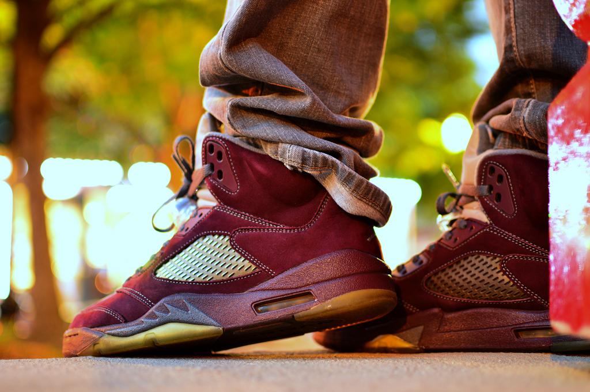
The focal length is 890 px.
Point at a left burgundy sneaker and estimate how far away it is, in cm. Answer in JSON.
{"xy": [242, 266], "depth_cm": 78.7}
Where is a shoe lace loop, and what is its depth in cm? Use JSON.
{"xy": [188, 178], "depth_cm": 86.5}
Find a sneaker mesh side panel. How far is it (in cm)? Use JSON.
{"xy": [206, 262], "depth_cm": 79.9}
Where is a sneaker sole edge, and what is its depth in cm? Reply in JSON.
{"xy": [235, 336], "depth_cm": 77.2}
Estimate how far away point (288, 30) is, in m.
0.808
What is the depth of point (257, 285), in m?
0.777
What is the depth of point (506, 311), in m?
0.800
